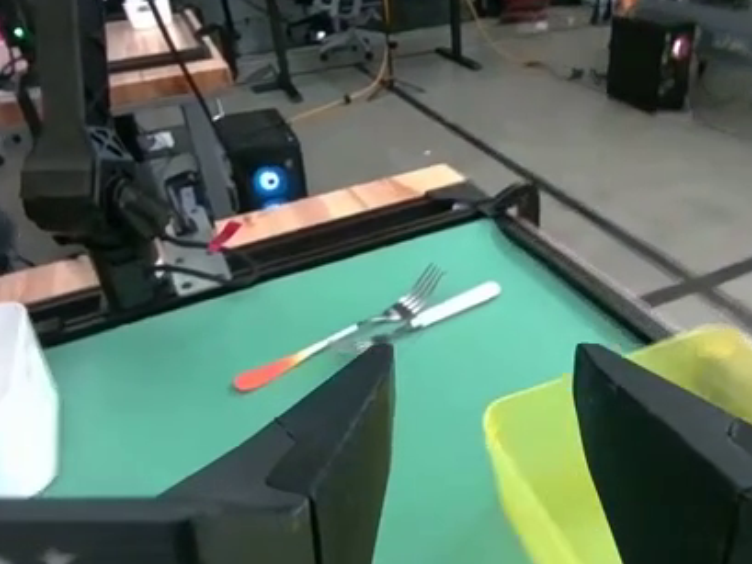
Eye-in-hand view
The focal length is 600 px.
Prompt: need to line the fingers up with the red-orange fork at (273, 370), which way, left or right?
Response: left

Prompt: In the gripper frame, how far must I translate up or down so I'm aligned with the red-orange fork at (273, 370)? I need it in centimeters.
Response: down by 19.0 centimeters

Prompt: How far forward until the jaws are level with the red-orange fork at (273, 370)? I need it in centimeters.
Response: 33.3 centimeters

